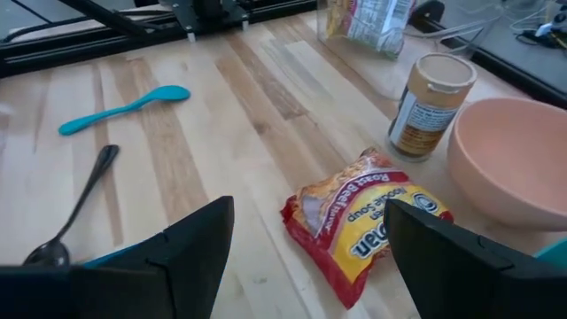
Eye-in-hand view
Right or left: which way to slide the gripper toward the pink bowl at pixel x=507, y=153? right
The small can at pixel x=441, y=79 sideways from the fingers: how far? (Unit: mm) 146 to the right
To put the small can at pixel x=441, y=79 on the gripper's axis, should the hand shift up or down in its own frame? up
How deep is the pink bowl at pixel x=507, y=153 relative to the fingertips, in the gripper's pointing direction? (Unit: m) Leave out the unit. 0.217
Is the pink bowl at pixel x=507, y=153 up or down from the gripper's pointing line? down
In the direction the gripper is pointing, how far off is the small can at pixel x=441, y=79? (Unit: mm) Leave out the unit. 199
